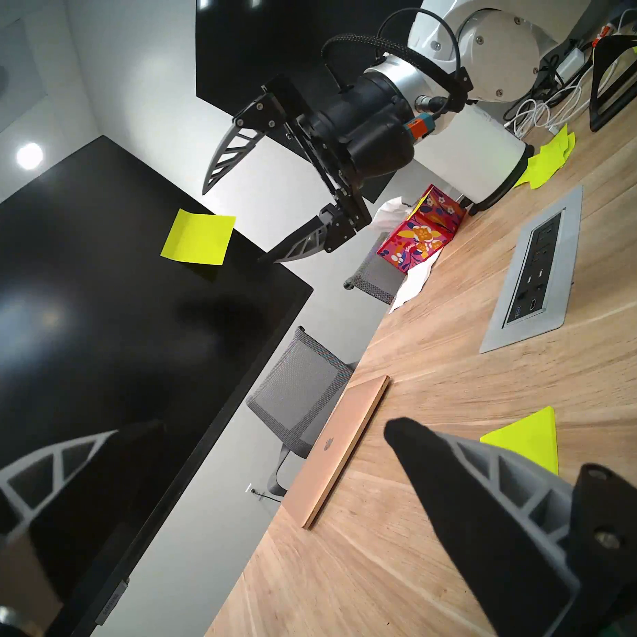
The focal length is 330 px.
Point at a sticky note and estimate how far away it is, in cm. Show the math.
Position in the image: (198, 236)
Opposite edges: (168, 233), (229, 242)
Size in the image = sqrt((229 - 168)^2 + (242 - 233)^2) = 62 px
Actual size: about 7.7 cm
Depth = focal length * actual size / size in the image = 330 * 7.7 / 62 = 41.0 cm
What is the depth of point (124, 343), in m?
0.334
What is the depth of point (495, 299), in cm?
43.8
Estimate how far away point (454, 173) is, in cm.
67.0
